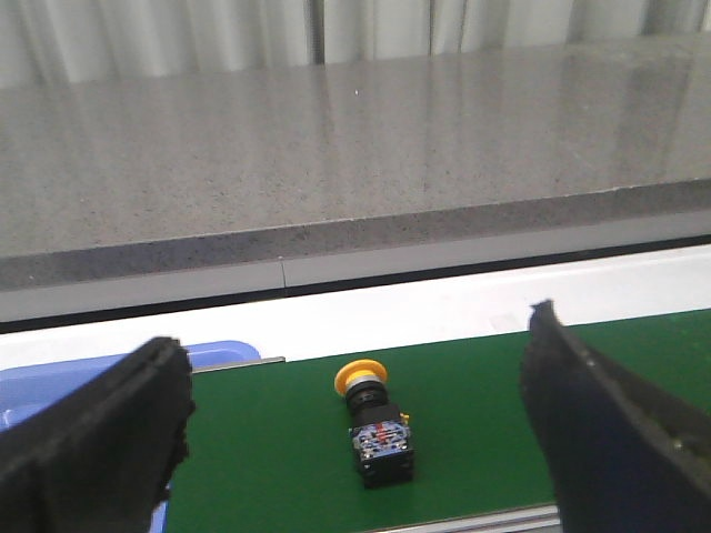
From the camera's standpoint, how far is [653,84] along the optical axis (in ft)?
2.88

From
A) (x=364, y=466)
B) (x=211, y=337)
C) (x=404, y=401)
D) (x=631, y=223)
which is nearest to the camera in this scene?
(x=364, y=466)

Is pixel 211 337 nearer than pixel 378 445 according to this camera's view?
No

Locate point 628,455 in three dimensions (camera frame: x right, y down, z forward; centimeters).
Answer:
(3.8, 3.0, 7.6)

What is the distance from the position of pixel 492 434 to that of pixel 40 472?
349 mm

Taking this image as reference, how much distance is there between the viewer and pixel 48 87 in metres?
1.03

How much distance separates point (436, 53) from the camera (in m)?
1.10

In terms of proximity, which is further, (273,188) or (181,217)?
(273,188)

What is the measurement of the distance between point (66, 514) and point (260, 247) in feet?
1.68

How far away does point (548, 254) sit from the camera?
64.1cm

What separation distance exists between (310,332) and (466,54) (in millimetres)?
755

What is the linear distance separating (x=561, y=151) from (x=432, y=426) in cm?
43.6

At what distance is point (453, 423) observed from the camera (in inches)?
15.06

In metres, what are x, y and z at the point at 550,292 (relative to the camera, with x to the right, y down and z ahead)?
(0.212, 0.056, 0.599)

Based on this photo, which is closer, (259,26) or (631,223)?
(631,223)

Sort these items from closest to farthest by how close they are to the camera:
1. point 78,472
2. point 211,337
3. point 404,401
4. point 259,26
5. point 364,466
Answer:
point 78,472, point 364,466, point 404,401, point 211,337, point 259,26

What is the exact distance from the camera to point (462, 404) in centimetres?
39.6

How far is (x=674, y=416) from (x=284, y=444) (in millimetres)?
336

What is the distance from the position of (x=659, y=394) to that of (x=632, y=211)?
1.949 ft

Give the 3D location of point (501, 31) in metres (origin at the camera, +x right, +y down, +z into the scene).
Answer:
(0.300, -0.435, 1.133)

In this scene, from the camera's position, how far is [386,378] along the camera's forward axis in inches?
16.15

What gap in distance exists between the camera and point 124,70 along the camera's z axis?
1.06 metres

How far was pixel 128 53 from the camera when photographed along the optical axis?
103.8 centimetres
